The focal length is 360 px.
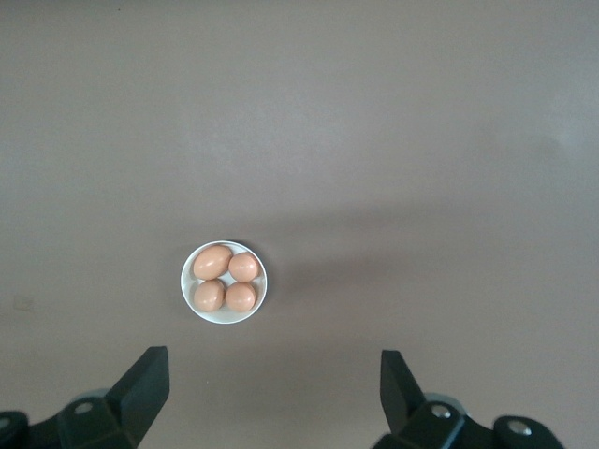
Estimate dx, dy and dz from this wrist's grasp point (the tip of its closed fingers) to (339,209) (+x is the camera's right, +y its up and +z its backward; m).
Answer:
(0.066, 0.085, -0.377)

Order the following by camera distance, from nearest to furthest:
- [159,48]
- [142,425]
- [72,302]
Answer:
[142,425], [159,48], [72,302]

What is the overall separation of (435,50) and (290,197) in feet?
0.97

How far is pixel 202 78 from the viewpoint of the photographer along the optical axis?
509 millimetres

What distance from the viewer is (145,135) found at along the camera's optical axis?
518 millimetres

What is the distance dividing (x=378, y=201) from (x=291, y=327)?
236 millimetres

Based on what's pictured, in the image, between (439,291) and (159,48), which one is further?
(439,291)

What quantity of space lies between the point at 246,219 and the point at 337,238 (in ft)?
0.46

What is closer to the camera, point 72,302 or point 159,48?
point 159,48

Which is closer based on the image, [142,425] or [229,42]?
[142,425]

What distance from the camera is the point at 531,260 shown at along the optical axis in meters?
0.56

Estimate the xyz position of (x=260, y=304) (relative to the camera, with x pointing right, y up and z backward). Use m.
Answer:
(-0.064, -0.121, -0.558)

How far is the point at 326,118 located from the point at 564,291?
46.4 cm

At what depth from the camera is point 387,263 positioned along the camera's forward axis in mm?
555

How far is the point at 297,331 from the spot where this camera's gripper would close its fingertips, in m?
0.42

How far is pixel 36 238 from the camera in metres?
0.53

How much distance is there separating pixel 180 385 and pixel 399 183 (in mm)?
466

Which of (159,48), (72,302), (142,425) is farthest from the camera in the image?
(72,302)

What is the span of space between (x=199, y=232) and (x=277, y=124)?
0.20 meters

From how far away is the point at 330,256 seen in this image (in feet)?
1.81

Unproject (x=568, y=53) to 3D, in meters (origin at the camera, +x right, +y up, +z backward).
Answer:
(0.384, 0.248, -0.517)

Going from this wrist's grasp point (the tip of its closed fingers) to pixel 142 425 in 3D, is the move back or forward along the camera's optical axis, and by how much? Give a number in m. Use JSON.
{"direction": "back", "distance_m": 0.038}

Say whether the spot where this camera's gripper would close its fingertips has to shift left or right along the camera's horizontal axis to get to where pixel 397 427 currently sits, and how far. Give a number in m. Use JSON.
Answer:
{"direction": "right", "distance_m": 0.043}

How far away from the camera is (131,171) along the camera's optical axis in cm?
52.4

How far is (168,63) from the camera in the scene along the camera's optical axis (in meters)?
0.50

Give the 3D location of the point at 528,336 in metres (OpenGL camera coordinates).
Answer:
(0.365, -0.178, -0.578)

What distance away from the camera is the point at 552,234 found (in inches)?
21.86
